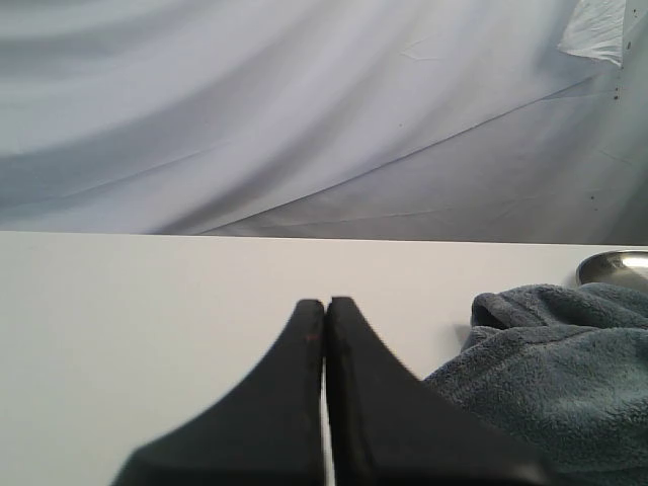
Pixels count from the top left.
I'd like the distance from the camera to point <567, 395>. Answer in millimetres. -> ~216mm
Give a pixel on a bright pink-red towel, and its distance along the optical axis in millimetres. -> not found
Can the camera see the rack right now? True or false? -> false
